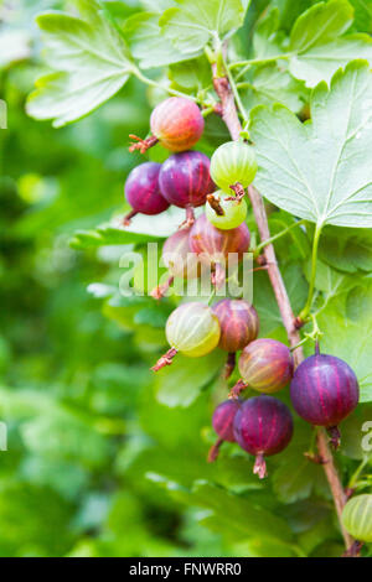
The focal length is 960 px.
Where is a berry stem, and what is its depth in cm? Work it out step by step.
Position in the image: (279, 291)
Edges: (212, 65), (350, 544)
Span in the image = sqrt((350 - 212)^2 + (544 - 65)^2) = 498 px
Physical span ≈ 14.2 cm
Distance from the camera = focal length * physical span / span in the image = 960 * 14.2 / 498 = 27.4 cm
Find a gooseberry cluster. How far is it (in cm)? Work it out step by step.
Position in the image: (230, 317)
Edges: (155, 109), (352, 525)
Span in the image = sqrt((352 - 155)^2 + (525 - 109)^2) = 460 px
Physical span ≈ 12.4 cm
Distance from the camera = focal length * physical span / span in the image = 960 * 12.4 / 460 = 25.9 cm
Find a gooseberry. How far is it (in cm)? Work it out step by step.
Position in the image: (324, 391)
Edges: (318, 354), (335, 446)
Span in the image = sqrt((335 - 318)^2 + (446 - 354)^2) = 94 px
Physical span ≈ 2.4 cm
Distance from the camera = focal length * physical span / span in the image = 960 * 2.4 / 94 = 24.5 cm
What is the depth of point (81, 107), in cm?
29.4
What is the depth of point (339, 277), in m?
0.280
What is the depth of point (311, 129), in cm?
26.0
